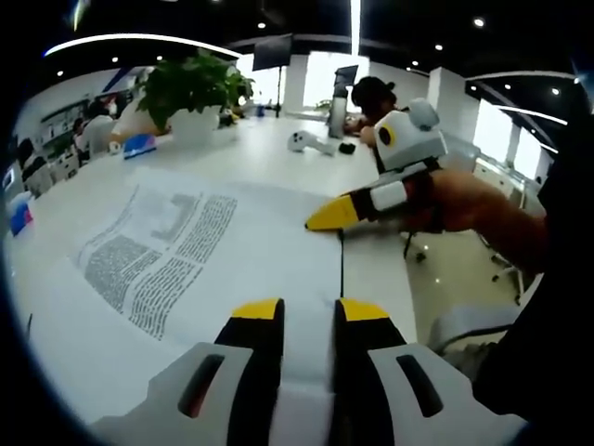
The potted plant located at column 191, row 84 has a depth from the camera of 35.7 cm.
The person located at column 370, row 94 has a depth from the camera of 68.2 cm.
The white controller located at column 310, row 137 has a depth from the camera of 49.3 cm.
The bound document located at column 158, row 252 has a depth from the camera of 14.0 cm.
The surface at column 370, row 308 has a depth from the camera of 9.4 cm.
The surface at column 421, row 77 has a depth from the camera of 356.6 cm.
